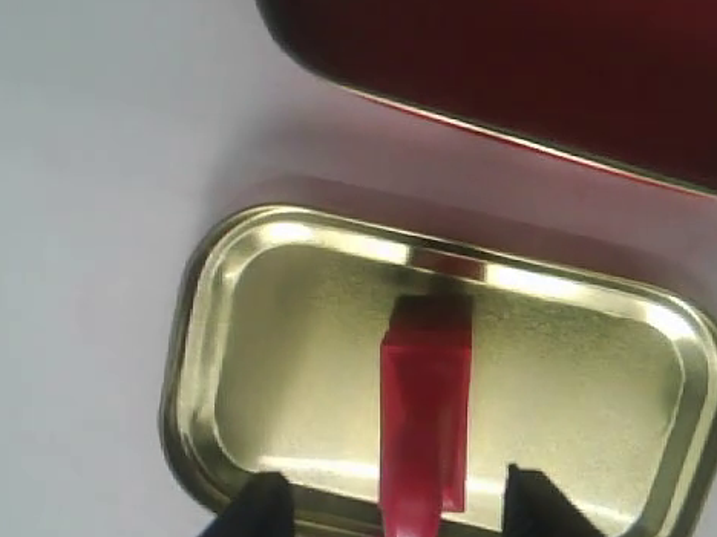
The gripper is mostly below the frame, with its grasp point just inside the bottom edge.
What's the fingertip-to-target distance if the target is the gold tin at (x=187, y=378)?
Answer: About 9.3 cm
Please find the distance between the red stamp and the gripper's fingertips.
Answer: About 5.0 cm
